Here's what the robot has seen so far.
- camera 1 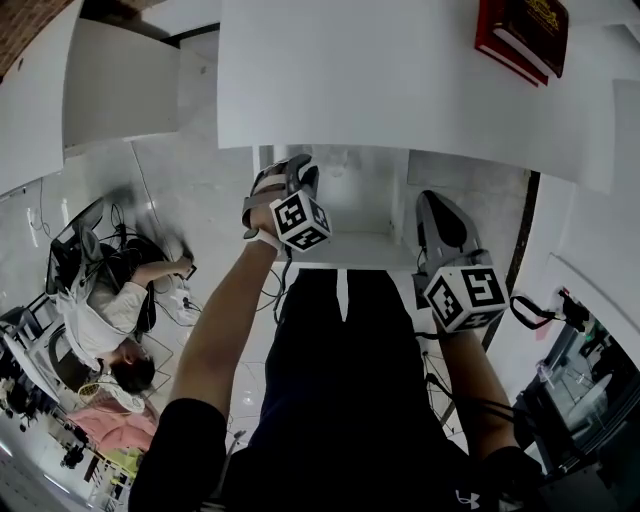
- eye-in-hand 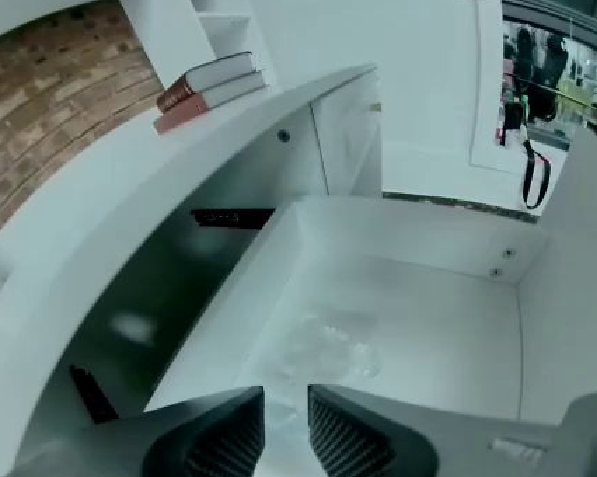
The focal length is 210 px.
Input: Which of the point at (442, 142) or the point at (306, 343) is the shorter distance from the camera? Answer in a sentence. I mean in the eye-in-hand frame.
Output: Comparing the point at (442, 142) with the point at (306, 343), the nearer to the camera is the point at (306, 343).
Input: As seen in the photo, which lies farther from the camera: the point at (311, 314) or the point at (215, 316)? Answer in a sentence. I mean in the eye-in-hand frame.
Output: Between the point at (215, 316) and the point at (311, 314), the one that lies farther from the camera is the point at (311, 314).
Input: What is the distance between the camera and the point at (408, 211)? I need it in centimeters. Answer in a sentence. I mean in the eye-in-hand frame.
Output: In camera coordinates, the point at (408, 211) has a depth of 21.5 centimeters.
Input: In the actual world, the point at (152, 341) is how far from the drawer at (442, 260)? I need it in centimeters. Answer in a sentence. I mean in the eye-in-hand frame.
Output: The direct distance between the point at (152, 341) and the drawer at (442, 260) works out to 58.4 centimeters.
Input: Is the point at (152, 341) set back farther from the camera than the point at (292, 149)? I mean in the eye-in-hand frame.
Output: Yep.
